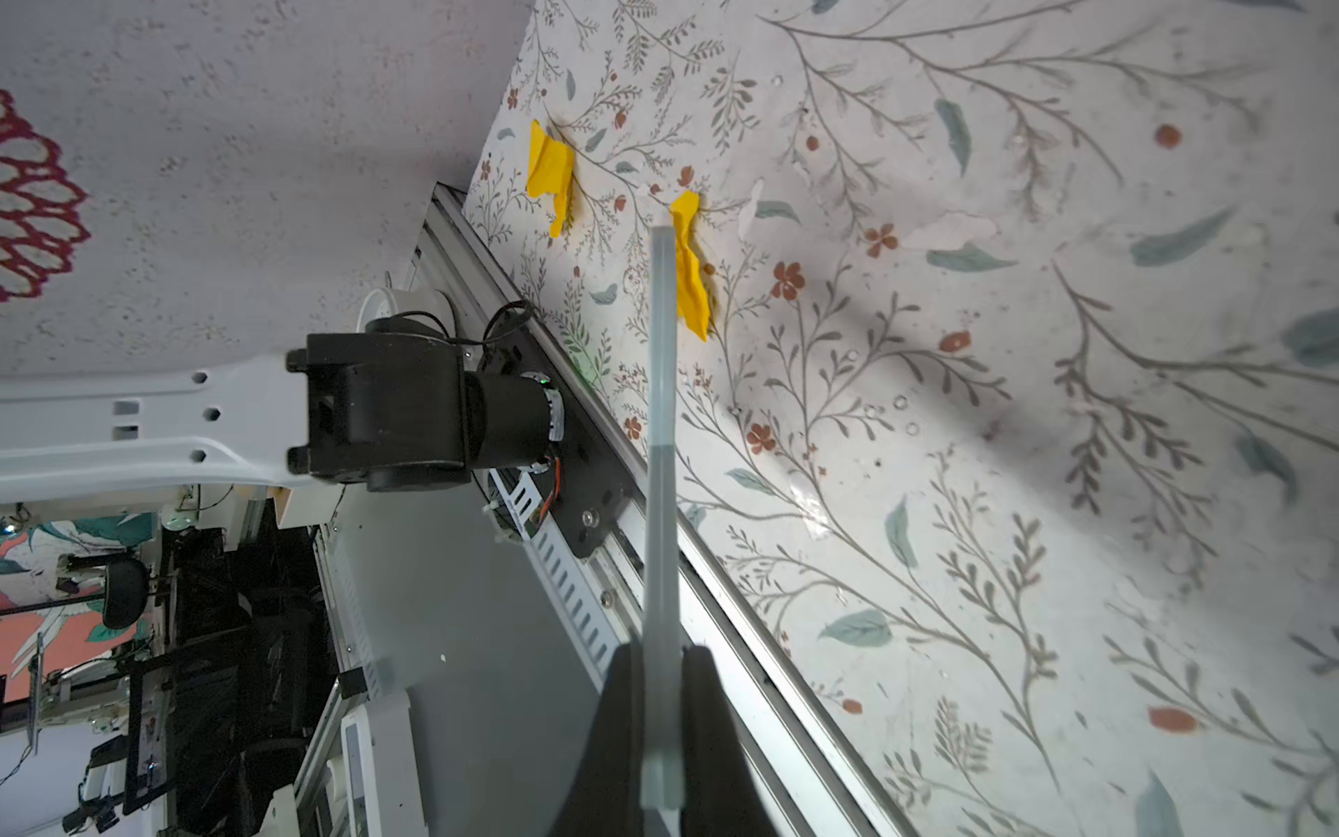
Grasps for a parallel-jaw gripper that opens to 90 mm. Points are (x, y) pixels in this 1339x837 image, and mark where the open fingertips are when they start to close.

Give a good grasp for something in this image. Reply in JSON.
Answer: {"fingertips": [[540, 215], [558, 114]]}

